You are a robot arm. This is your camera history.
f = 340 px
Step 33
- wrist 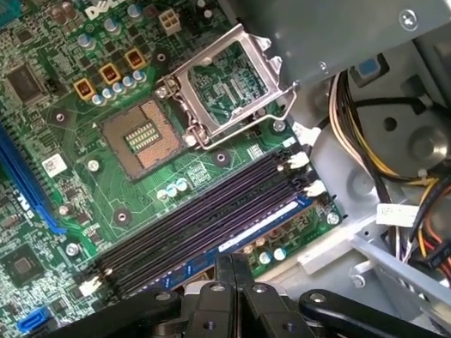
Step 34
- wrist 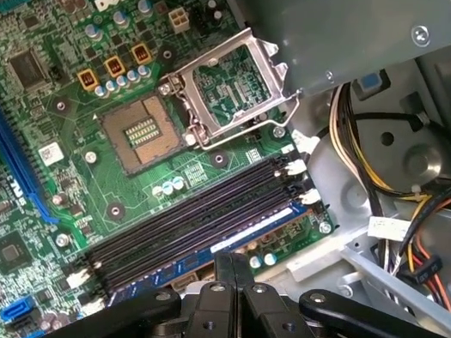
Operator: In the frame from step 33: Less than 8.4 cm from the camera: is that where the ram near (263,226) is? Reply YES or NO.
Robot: NO
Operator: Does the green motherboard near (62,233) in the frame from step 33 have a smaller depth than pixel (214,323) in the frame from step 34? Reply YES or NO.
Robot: NO
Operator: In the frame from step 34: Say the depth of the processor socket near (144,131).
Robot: 21.2 cm
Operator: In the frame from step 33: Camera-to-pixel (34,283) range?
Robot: 21.4 cm
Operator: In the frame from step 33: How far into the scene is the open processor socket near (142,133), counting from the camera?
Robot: 21.3 cm
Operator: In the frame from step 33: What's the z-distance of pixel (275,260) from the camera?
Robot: 22.8 cm
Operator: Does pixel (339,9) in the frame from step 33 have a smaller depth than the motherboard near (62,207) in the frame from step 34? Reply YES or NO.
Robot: YES
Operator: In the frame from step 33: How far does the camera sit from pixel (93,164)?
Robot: 21.0 cm
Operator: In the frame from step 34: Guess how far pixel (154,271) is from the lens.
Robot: 20.5 cm
